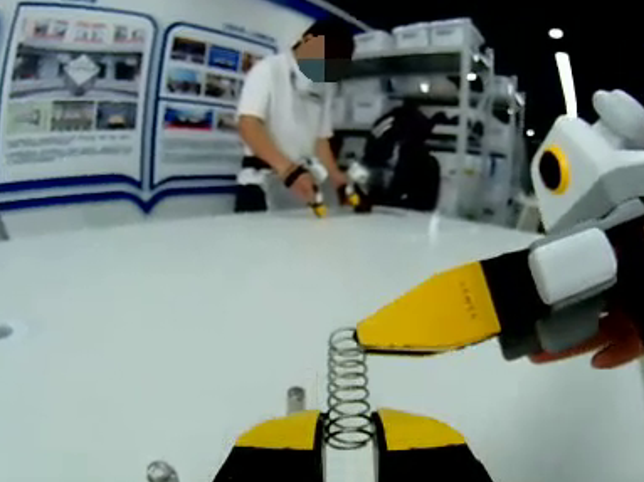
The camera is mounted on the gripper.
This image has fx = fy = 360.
Pixel (123, 377) has a depth from the camera of 28 centimetres.
The direct distance between pixel (81, 348) and pixel (584, 373) works out to 56 centimetres.
The depth of pixel (81, 348) is 31 centimetres.
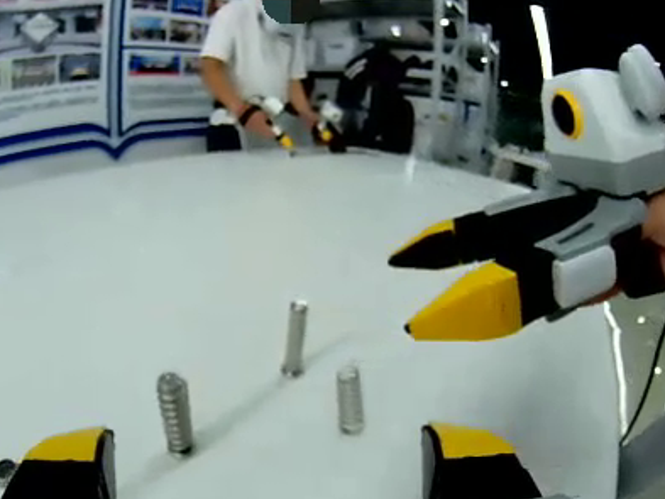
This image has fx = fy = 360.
Pixel (142, 61) has a depth from the camera of 180 centimetres.
The direct distance between pixel (247, 31) and pixel (153, 70) works out to 106 centimetres.
The depth of pixel (185, 26) is 194 centimetres.
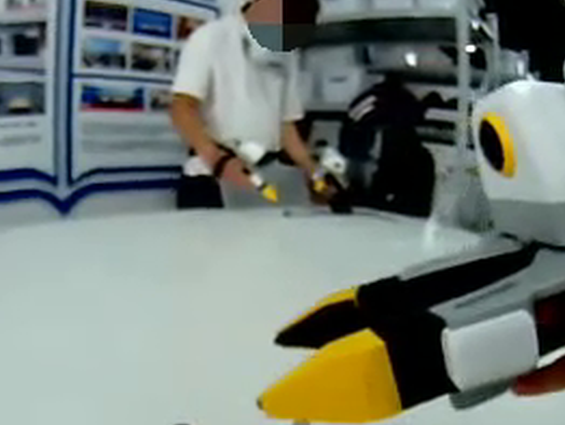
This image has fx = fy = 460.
Pixel (111, 143) has a depth from the camera of 232 centimetres.
The direct distance between pixel (115, 126) and pixel (160, 126) works out to 30 centimetres.
The depth of pixel (531, 257) is 18 centimetres.
